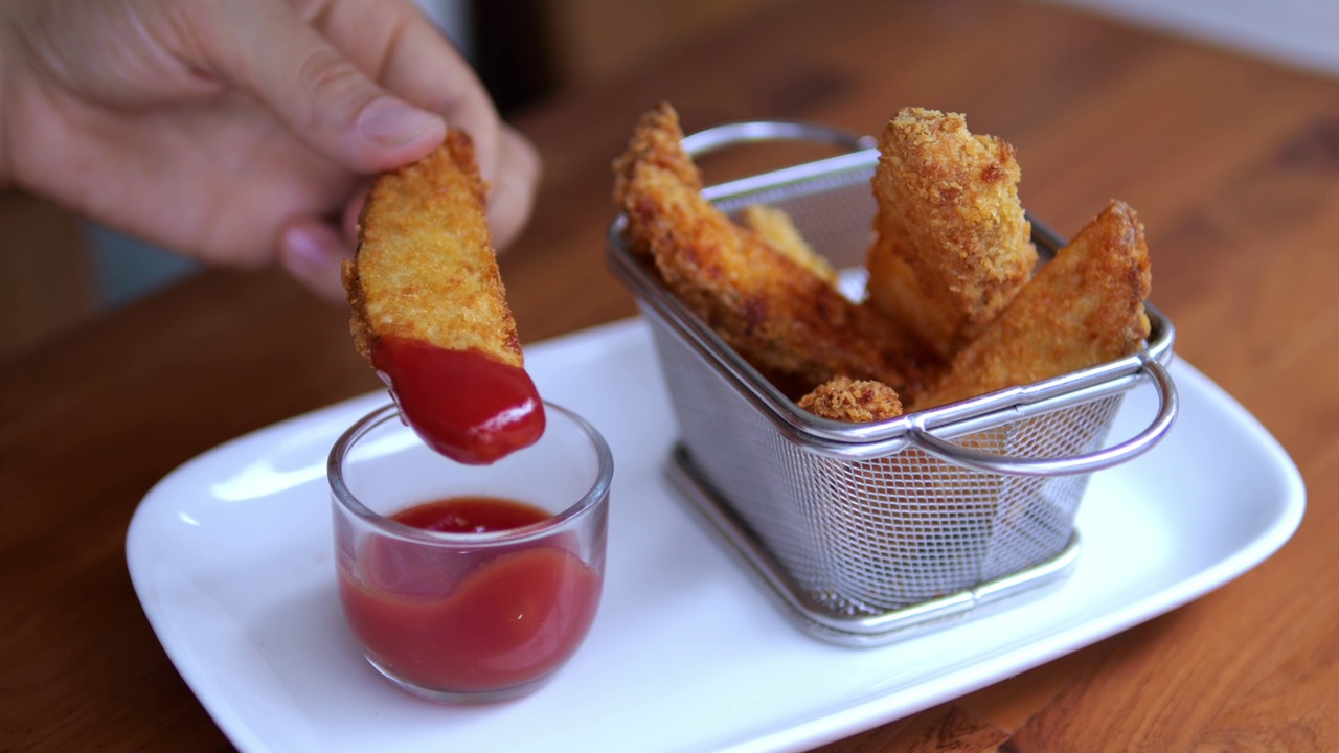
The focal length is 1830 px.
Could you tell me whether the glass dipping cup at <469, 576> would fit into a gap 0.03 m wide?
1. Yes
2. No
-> 2
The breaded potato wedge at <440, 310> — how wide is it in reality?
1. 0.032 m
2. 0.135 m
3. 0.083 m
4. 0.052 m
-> 1
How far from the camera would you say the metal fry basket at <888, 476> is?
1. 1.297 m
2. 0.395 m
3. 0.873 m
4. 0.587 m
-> 2
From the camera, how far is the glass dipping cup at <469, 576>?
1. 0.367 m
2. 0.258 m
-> 1
